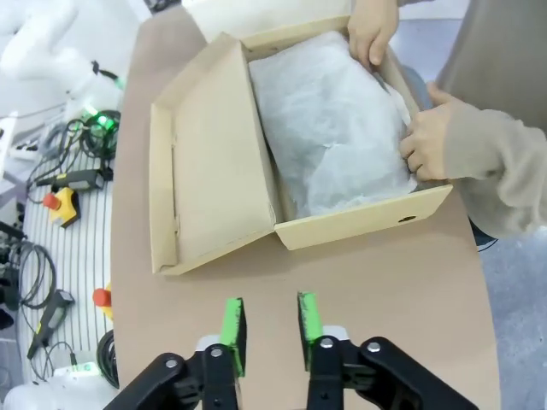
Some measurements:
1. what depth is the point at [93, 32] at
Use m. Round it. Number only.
1.42
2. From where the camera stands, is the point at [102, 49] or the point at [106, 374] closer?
point at [106, 374]
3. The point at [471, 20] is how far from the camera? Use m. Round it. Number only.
0.32
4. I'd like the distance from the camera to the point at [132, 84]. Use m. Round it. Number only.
0.66
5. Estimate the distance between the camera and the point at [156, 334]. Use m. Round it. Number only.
0.45
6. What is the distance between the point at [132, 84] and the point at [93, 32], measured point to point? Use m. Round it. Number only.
1.32
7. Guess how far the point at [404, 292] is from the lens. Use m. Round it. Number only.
0.39
